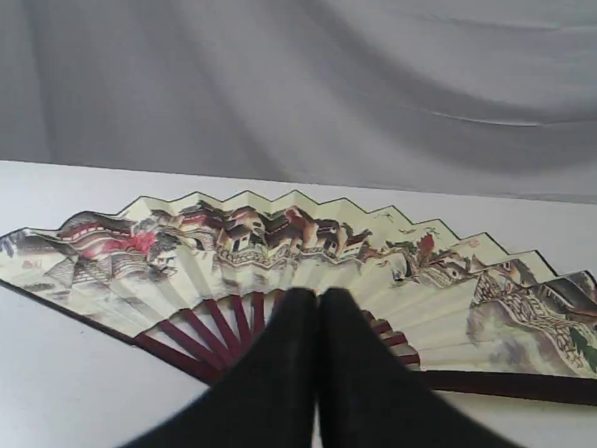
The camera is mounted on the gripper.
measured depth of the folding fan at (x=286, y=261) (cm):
52.3
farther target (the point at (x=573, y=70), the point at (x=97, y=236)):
point at (x=573, y=70)
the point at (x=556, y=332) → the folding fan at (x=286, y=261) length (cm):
23.3
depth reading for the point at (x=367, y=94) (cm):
138.2
